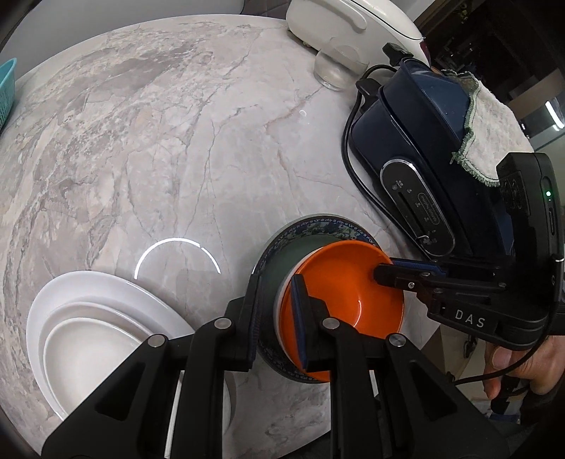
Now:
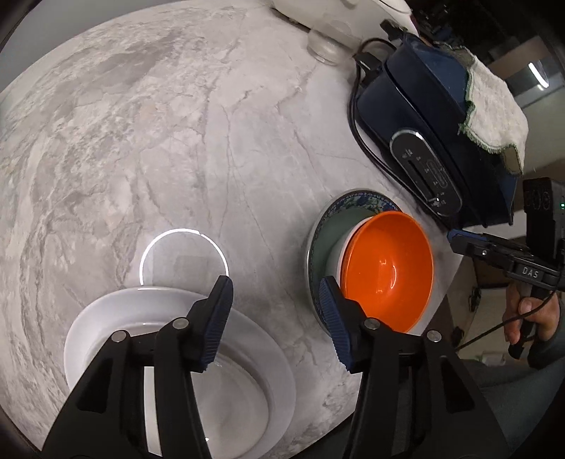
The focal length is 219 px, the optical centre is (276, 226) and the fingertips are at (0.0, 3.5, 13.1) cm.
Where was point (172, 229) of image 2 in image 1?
[140, 228]
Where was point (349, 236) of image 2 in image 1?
[303, 260]
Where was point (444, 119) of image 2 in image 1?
[438, 147]
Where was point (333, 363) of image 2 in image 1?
[282, 392]
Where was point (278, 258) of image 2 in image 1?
[234, 274]
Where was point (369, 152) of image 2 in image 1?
[358, 180]
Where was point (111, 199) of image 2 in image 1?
[96, 191]
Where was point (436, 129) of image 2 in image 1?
[429, 159]
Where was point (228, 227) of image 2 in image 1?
[191, 236]
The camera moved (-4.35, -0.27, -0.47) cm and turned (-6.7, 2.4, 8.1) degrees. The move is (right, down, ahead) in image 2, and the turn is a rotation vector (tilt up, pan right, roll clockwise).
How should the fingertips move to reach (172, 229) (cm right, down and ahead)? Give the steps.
Match in image 1: (140, 228)
Lens distortion: too large to triangulate
Depth by eye ≈ 17.8 cm
Right of the camera ≈ -9.2 cm
Down from the camera ≈ 0.3 cm
Offset = (right, down, depth) - fingertips = (-9.2, 0.3, 17.8) - (0.0, 3.5, 13.1) = (-9.2, -3.2, 4.7) cm
If I closed now, would that point be between the fingertips? no
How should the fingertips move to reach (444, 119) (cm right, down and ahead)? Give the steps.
Match in image 1: (438, 147)
Lens distortion: too large to triangulate
Depth by eye ≈ 17.3 cm
Right of the camera ≈ 19.5 cm
Down from the camera ≈ -12.4 cm
Offset = (right, down, depth) - fingertips = (19.5, -12.4, 17.3) - (0.0, 3.5, 13.1) = (19.5, -15.9, 4.2) cm
If I closed now, would that point be between the fingertips? no
